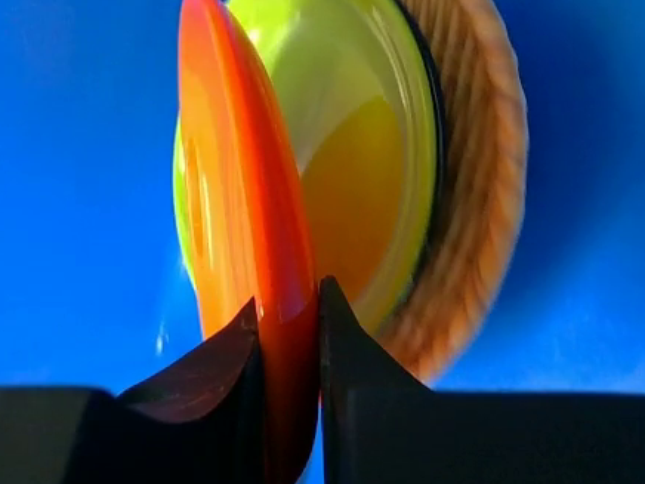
point (644, 204) or point (340, 227) in front: point (644, 204)
point (435, 133) or point (117, 234) in front: point (435, 133)
point (517, 305) or point (505, 252) in front: point (505, 252)
point (574, 299) depth from viewpoint: 18.0 centimetres
distance from point (517, 305) to point (505, 252): 3.9 centimetres
3D dist point (435, 133) to point (574, 299): 6.8 centimetres
